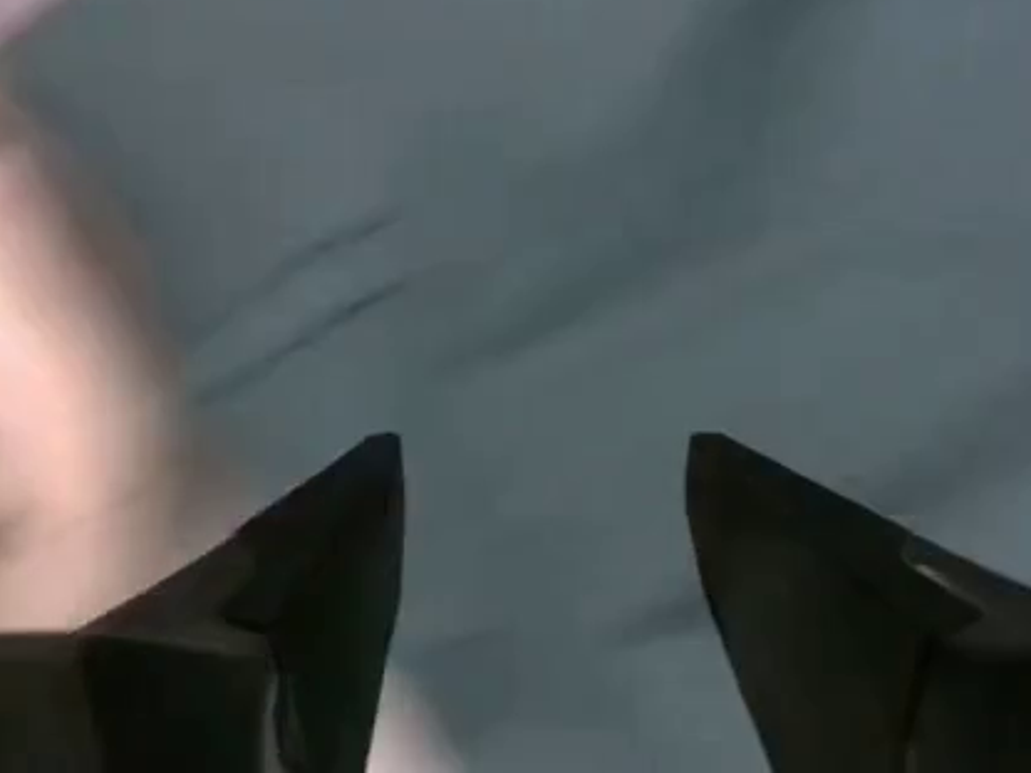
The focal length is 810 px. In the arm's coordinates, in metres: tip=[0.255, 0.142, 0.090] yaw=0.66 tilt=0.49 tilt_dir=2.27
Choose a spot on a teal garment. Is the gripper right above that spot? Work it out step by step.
Teal garment: at (603, 167)
Spot straight below the gripper: (523, 464)
Gap right in the image ≈ 0.020 m
Gap up in the image ≈ 0.070 m
Image right, in the arm's axes = (cos(yaw), sin(yaw)) = (cos(0.66), sin(0.66)) = (0.790, 0.613)
Image up, in the arm's axes = (-sin(yaw), cos(yaw)) = (-0.613, 0.790)
Move = gap right × image right + gap up × image up = 0.020 × (0.790, 0.613) + 0.070 × (-0.613, 0.790) = (-0.027, 0.068) m
New position = tip + move = (0.255, 0.142) + (-0.027, 0.068) = (0.228, 0.210) m
Length of the move = √((-0.027)² + 0.068²) = 0.073 m
Lined up (within 0.02 m)? 0.073 ≥ 0.02, so no
